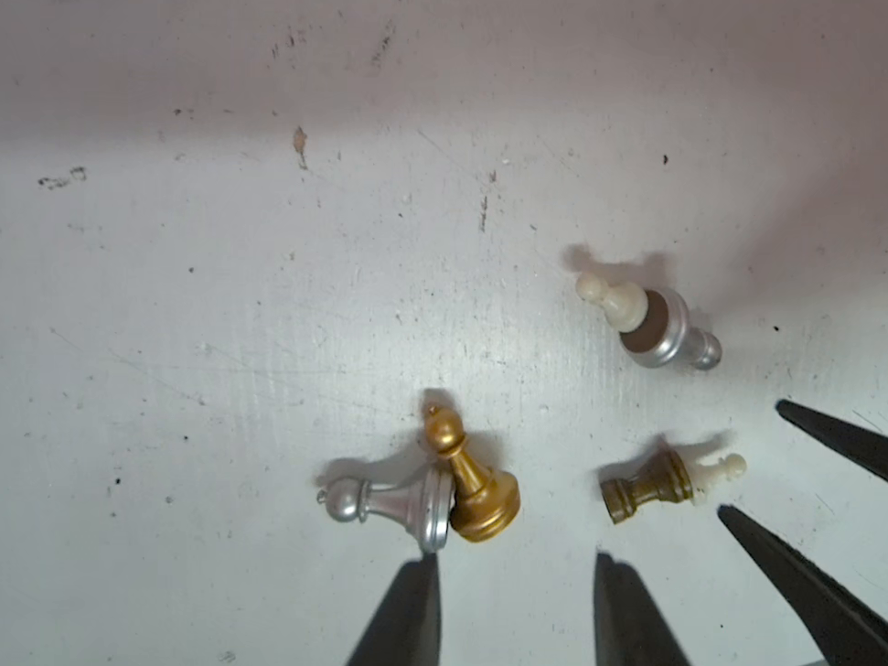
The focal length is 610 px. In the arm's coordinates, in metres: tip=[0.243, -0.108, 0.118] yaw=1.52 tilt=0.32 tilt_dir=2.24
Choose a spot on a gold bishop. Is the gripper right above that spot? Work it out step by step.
Gold bishop: pixel (471, 482)
Spot straight below the gripper: (429, 331)
Offset right in the image ≈ 0.010 m
Offset up in the image ≈ -0.045 m
Image right, in the arm's axes = (cos(yaw), sin(yaw)) = (cos(1.52), sin(1.52)) = (0.051, 0.999)
Image up, in the arm's axes = (-sin(yaw), cos(yaw)) = (-0.999, 0.051)
Move = offset right × image right + offset up × image up = 0.010 × (0.051, 0.999) + (-0.045) × (-0.999, 0.051) = (0.045, 0.008) m
Goal = tip + move = (0.243, -0.108) + (0.045, 0.008) = (0.288, -0.100) m
Distance to move = √(0.045² + 0.008²) = 0.046 m
Lined up (within 0.02 m)? 0.046 ≥ 0.02, so no
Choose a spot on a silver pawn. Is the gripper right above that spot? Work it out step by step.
Silver pawn: pixel (390, 501)
Spot straight below the gripper: (429, 331)
Offset right in the image ≈ -0.015 m
Offset up in the image ≈ -0.051 m
Image right, in the arm's axes = (cos(yaw), sin(yaw)) = (cos(1.52), sin(1.52)) = (0.051, 0.999)
Image up, in the arm's axes = (-sin(yaw), cos(yaw)) = (-0.999, 0.051)
Move = offset right × image right + offset up × image up = -0.015 × (0.051, 0.999) + (-0.051) × (-0.999, 0.051) = (0.050, -0.018) m
Goal = tip + move = (0.243, -0.108) + (0.050, -0.018) = (0.293, -0.126) m
Distance to move = √(0.050² + (-0.018)²) = 0.053 m
Lined up (within 0.02 m)? 0.053 ≥ 0.02, so no
